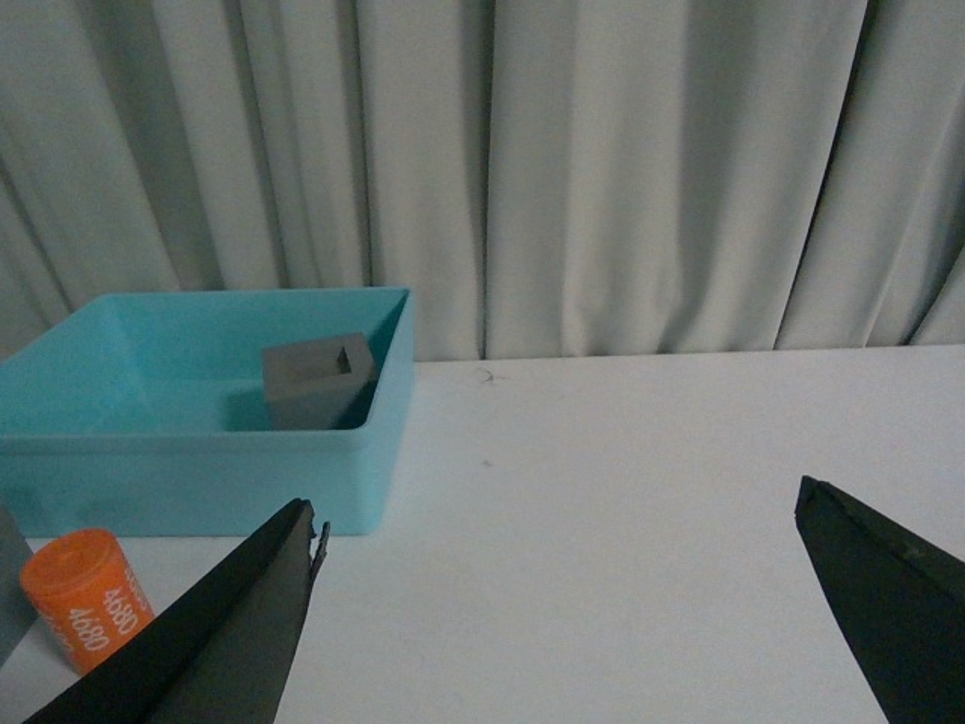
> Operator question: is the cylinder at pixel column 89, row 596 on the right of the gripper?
No
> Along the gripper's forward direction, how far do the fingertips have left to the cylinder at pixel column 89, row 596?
139mm
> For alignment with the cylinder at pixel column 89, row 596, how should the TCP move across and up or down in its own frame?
Left by 220mm / down by 196mm
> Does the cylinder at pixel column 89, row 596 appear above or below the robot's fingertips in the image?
Below
